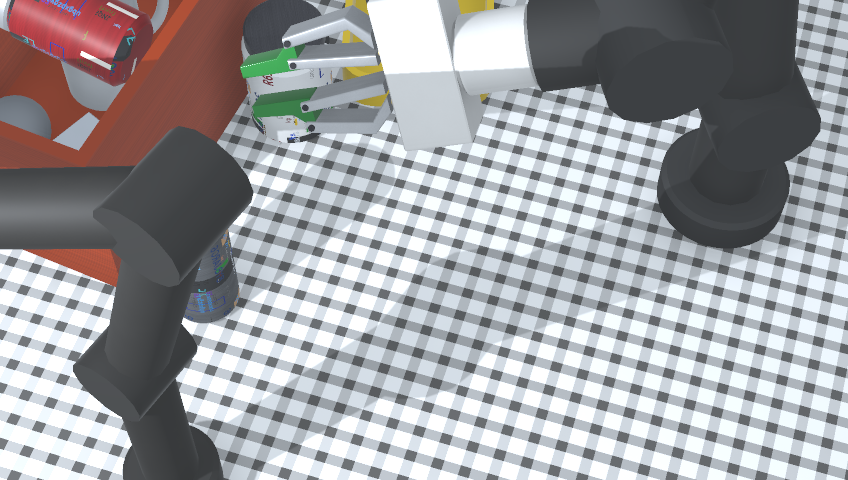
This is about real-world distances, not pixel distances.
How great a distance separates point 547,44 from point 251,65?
0.199 metres

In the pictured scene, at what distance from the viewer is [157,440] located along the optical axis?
3.310 feet

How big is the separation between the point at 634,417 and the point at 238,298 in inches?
12.69

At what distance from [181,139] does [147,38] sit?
0.481m

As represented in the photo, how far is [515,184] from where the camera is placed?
4.152 ft

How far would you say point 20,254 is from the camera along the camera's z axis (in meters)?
1.226

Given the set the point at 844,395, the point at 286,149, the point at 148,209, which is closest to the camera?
the point at 148,209

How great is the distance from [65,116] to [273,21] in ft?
0.712

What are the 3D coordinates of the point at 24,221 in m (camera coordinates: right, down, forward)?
(-0.194, -0.009, 0.738)

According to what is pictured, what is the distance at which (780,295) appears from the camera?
1210 mm

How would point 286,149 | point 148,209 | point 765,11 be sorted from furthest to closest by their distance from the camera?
1. point 286,149
2. point 765,11
3. point 148,209

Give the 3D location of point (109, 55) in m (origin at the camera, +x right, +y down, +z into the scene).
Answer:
(-0.239, -0.140, 1.150)

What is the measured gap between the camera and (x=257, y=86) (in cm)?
122.8

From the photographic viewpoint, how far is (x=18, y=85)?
1.314 metres

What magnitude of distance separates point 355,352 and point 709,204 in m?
0.307

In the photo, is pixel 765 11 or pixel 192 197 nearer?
pixel 192 197

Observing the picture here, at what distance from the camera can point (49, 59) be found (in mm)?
1330

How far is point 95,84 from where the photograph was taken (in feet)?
4.163

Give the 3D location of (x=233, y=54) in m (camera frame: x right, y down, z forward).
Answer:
(-0.157, -0.153, 1.252)

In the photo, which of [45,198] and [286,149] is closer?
[45,198]

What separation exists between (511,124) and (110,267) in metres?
0.360

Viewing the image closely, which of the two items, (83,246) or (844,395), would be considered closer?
(83,246)

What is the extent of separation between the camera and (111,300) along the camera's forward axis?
1203mm
